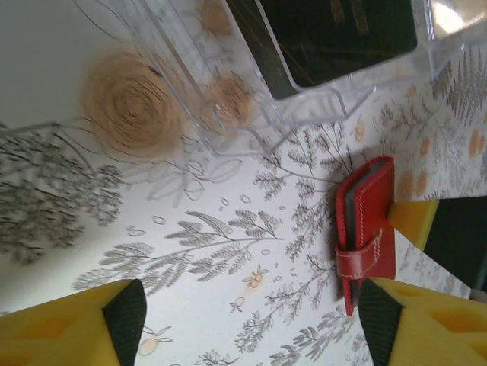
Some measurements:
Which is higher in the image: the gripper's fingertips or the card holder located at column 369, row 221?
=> The card holder located at column 369, row 221.
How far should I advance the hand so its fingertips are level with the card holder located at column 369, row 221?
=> 9.9 centimetres.
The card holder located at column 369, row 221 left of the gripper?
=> No.
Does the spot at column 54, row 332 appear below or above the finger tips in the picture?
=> Below.
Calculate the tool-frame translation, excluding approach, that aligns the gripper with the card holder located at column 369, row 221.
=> 8.1 centimetres to the right and 3.8 centimetres down.
